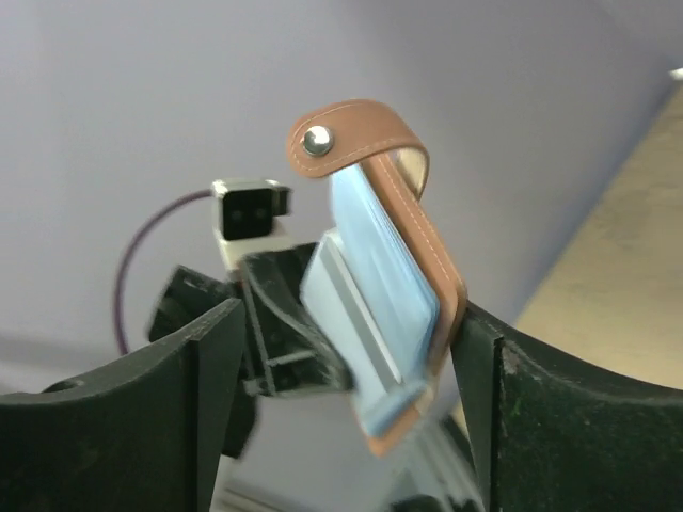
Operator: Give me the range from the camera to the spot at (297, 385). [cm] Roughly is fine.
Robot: 26 centimeters
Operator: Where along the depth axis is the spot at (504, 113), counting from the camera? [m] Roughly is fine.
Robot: 0.67 meters
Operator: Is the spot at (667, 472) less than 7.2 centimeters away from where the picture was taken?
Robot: yes
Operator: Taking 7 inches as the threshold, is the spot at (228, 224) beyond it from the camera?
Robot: yes
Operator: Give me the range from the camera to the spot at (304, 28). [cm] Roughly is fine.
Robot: 59 centimeters
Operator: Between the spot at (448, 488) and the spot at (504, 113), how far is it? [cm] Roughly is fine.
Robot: 60 centimeters
